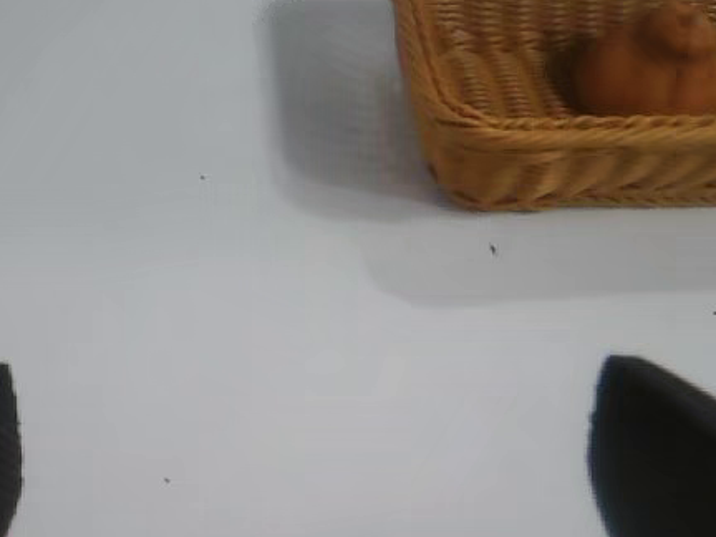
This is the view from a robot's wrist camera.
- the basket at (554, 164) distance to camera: 42.9 cm.
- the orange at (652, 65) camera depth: 48.1 cm.
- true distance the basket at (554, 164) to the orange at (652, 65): 10.3 cm.
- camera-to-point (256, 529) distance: 36.6 cm.
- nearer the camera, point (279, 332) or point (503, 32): Point (279, 332).
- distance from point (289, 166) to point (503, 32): 17.6 cm.
